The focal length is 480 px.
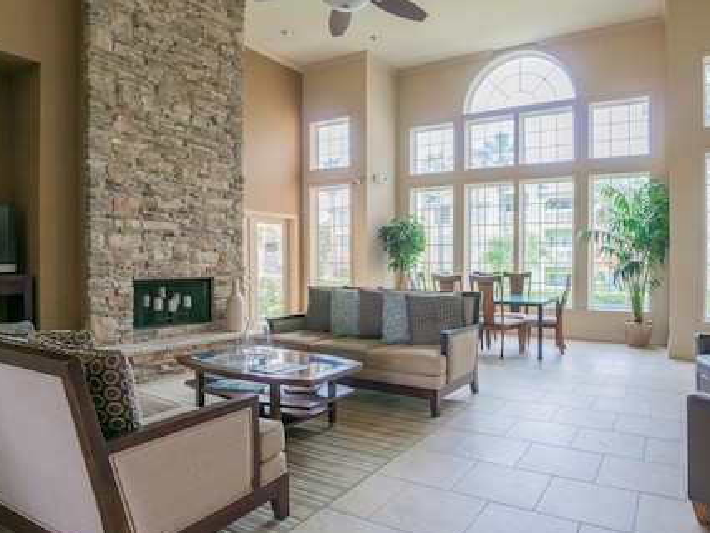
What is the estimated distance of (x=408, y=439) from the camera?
3.32 metres

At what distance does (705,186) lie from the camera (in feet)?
18.1

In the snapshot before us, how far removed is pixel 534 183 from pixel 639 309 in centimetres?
256

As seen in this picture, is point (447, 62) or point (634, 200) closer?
point (634, 200)

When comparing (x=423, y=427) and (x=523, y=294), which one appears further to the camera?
(x=523, y=294)

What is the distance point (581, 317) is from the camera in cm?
697

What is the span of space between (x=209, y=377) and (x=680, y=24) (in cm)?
679

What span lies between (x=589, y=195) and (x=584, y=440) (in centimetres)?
493

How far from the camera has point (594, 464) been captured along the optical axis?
275cm

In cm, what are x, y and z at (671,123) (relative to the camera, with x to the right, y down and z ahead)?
(403, -182, 564)

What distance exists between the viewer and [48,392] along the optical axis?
1706mm

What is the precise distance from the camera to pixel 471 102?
8128 mm

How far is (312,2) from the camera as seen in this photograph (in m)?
6.56

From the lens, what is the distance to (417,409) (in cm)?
397

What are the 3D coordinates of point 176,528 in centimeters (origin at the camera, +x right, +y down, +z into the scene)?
(-67, 100, 191)

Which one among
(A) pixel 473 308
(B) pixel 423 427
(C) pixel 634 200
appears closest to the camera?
(B) pixel 423 427

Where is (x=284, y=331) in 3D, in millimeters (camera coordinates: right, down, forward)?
(-704, 679, 5101)

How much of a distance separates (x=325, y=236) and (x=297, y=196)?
0.87 m

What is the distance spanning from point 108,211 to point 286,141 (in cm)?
394

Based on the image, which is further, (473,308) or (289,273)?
(289,273)

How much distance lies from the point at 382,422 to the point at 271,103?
6252mm

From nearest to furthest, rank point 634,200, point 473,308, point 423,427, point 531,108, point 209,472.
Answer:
point 209,472 < point 423,427 < point 473,308 < point 634,200 < point 531,108

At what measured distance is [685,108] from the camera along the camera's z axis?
5.55 meters
